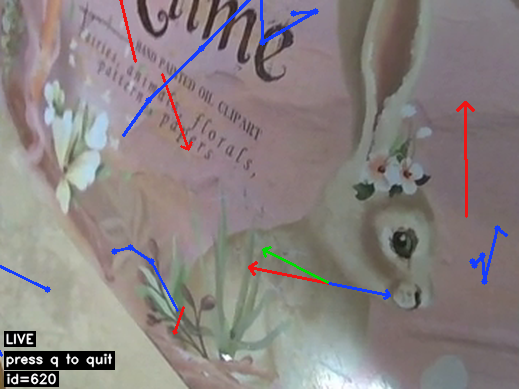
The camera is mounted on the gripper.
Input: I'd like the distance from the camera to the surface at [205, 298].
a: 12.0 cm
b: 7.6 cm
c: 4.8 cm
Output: a
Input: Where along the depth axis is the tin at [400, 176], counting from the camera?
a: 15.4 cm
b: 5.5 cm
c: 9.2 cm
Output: c
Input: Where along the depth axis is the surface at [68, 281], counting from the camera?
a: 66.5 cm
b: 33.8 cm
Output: b
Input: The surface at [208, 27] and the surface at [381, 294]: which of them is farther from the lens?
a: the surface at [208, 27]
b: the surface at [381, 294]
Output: a
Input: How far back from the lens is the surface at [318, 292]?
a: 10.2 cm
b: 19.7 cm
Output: a
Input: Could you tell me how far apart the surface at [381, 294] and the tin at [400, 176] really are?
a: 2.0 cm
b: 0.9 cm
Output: a
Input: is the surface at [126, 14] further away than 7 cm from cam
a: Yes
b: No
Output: a
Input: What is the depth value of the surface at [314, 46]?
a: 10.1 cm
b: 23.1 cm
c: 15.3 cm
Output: a
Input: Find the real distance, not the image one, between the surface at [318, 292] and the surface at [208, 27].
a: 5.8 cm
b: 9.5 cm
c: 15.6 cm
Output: a
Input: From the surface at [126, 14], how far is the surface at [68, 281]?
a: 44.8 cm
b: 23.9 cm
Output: b
